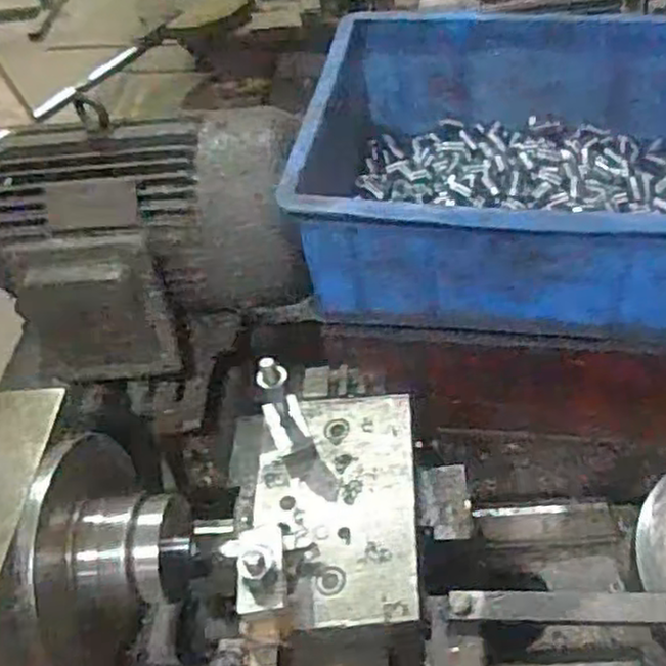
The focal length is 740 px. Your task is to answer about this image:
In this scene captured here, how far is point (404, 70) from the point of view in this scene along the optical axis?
821mm

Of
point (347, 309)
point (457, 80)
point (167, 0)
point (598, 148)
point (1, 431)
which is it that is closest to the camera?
point (1, 431)

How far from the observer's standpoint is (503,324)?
2.163ft

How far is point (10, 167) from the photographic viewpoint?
0.717m

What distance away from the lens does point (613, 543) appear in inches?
21.28

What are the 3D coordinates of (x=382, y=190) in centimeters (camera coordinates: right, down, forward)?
(5.2, -14.6, 76.3)

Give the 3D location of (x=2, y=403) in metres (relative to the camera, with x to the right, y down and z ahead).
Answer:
(-0.209, 0.046, 0.497)

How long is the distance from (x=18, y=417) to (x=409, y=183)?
432 millimetres

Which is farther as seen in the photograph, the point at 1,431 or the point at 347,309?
the point at 347,309

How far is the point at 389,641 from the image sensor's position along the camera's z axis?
47.6 cm

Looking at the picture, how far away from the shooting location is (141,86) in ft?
4.525

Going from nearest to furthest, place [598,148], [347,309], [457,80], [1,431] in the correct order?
[1,431] < [347,309] < [598,148] < [457,80]

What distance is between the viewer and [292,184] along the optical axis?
1.963 ft

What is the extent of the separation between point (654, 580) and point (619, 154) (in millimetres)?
431

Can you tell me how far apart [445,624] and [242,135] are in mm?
458

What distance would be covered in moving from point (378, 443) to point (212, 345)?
0.912 ft

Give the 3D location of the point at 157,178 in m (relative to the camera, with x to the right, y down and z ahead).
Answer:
(-0.154, -0.137, 0.681)

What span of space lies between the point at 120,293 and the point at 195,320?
10.4 cm

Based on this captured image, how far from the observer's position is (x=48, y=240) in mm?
668

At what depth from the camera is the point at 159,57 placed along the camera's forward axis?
1362mm

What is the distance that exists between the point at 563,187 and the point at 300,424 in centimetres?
33.0

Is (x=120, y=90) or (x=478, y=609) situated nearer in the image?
(x=478, y=609)

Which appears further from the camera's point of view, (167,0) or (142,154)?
(167,0)
